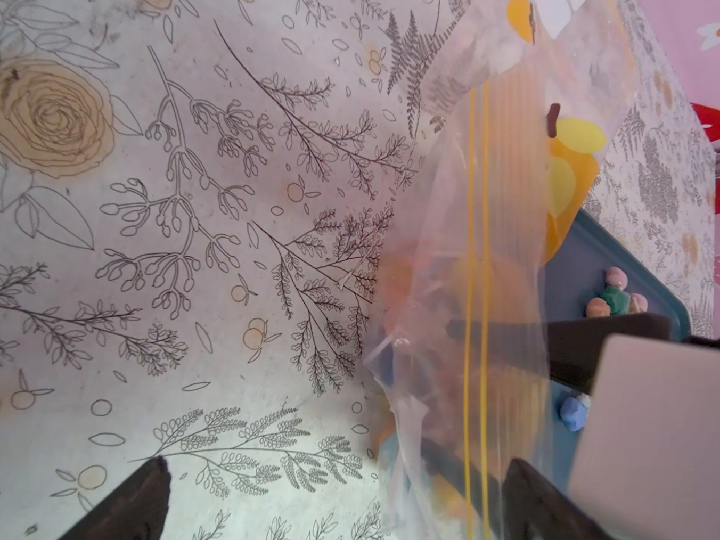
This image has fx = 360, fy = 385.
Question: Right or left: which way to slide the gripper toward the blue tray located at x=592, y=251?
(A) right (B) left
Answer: A

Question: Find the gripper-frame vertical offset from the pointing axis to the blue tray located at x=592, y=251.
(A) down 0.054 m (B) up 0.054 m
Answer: A

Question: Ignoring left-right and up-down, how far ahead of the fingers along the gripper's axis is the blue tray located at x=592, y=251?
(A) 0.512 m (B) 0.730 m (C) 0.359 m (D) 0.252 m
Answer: D

